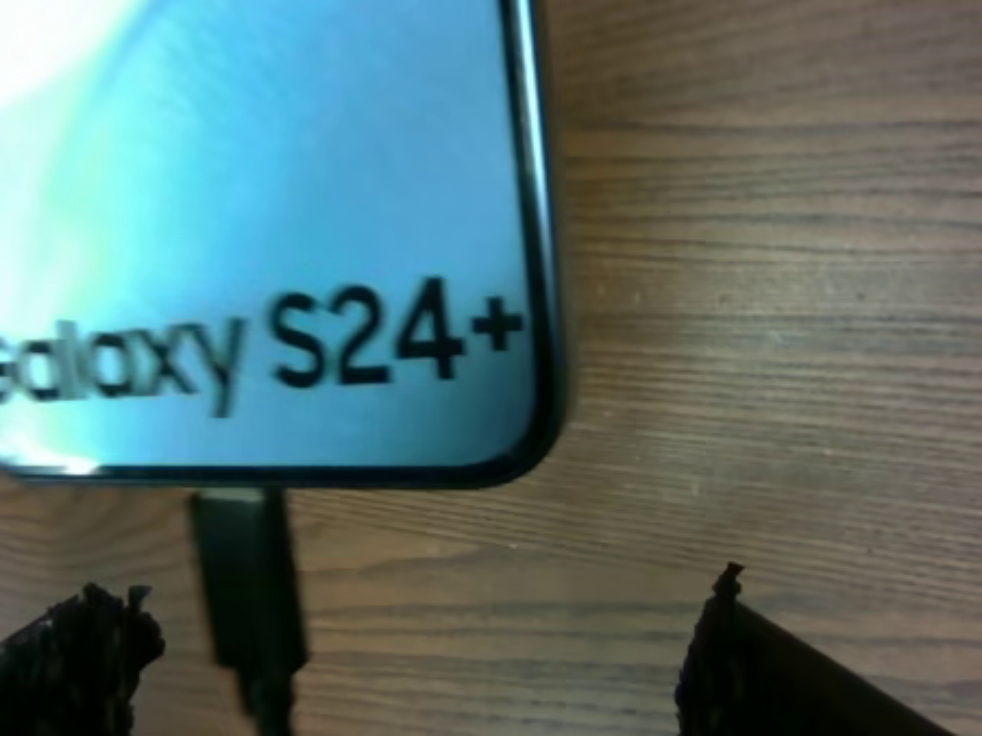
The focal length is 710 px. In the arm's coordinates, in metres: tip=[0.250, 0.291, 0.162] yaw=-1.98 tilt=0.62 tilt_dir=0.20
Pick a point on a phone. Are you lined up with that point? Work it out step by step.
Phone: pixel (231, 223)
Spot straight below the gripper: (604, 498)
Gap right in the image ~ -0.004 m
Gap up in the image ~ 0.046 m
Image right, in the arm's axes = (cos(yaw), sin(yaw)) = (cos(-1.98), sin(-1.98)) = (-0.398, -0.917)
Image up, in the arm's axes = (-sin(yaw), cos(yaw)) = (0.917, -0.398)
Move = gap right * image right + gap up * image up = -0.004 * (-0.398, -0.917) + 0.046 * (0.917, -0.398) = (0.044, -0.015) m
Target = tip + move = (0.250, 0.291) + (0.044, -0.015) = (0.294, 0.276) m
Distance to move = sqrt(0.044**2 + (-0.015)**2) = 0.046 m
Lined up (within 0.02 m)? 0.046 >= 0.02, so no
